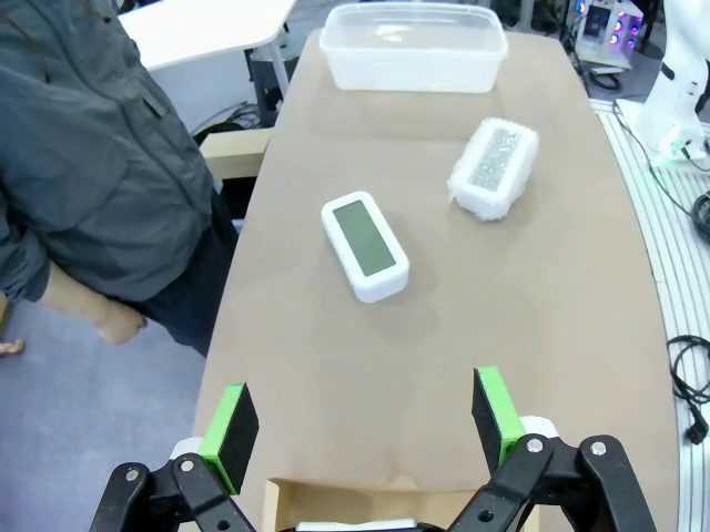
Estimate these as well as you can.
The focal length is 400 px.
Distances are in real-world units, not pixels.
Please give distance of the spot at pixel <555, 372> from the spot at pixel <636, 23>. 2880mm
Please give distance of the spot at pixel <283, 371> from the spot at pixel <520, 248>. 344mm
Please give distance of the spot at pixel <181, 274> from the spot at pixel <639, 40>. 3528mm
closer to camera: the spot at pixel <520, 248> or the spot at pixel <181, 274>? the spot at pixel <520, 248>
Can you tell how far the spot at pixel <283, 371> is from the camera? 459mm
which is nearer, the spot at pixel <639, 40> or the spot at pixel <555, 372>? the spot at pixel <555, 372>
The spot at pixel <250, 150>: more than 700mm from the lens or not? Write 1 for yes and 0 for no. 1
